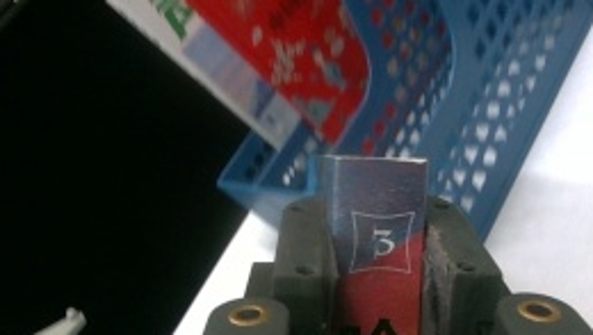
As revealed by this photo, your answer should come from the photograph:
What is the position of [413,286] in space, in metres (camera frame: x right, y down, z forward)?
(0.021, 0.022, 0.088)

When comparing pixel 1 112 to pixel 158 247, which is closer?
pixel 1 112

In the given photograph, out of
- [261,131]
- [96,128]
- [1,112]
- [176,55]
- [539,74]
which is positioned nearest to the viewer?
[539,74]

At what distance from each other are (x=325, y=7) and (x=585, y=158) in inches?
9.45

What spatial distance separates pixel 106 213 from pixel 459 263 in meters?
1.276

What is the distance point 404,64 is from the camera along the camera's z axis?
0.395 meters

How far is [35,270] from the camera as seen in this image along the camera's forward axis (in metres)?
1.163

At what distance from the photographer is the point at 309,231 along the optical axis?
9.1cm

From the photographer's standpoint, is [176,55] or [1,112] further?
[1,112]

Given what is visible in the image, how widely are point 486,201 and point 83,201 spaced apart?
1.100 m

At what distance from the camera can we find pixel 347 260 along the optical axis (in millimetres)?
89

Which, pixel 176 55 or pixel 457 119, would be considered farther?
pixel 176 55

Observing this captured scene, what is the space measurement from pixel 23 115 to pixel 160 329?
0.636m

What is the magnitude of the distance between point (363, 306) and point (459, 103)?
249 millimetres

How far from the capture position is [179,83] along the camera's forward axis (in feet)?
4.444

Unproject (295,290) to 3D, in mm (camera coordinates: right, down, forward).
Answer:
(0, 19, 76)

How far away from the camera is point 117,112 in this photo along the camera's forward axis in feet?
4.150

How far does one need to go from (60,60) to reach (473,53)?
111.0 cm

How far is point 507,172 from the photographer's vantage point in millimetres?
336

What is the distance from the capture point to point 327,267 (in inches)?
3.24

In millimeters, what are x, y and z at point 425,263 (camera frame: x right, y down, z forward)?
(24, 18, 89)

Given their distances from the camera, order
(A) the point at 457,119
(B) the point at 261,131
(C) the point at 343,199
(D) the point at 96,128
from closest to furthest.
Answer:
(C) the point at 343,199 < (A) the point at 457,119 < (B) the point at 261,131 < (D) the point at 96,128

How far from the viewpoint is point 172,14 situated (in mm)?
452
